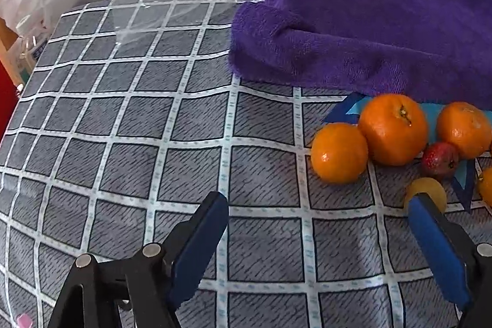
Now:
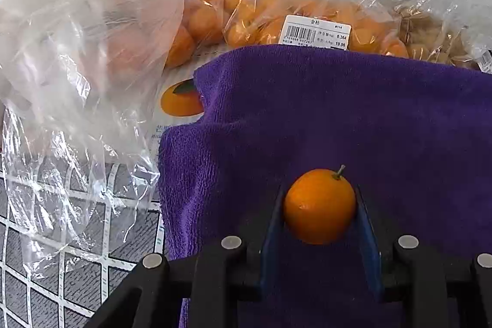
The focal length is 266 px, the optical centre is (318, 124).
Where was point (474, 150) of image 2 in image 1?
[444, 13]
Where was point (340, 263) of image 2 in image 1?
[363, 27]
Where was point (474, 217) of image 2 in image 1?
[446, 35]
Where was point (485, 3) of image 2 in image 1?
out of view
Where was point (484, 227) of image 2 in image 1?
[454, 42]
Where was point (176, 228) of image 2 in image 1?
out of view
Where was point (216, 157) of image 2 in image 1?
out of view
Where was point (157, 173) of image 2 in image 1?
out of view
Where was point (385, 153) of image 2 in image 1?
out of view
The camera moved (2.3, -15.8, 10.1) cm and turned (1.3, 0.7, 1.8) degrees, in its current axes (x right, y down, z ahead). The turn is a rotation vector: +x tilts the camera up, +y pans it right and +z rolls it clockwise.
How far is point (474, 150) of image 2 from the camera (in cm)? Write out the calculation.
Same point in image 1: (444, 13)
Lens distortion: too large to triangulate
Depth by eye ≈ 18.8 cm
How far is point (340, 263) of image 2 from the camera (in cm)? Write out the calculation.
Same point in image 1: (363, 27)
Lens distortion: too large to triangulate
Depth by eye ≈ 12.8 cm
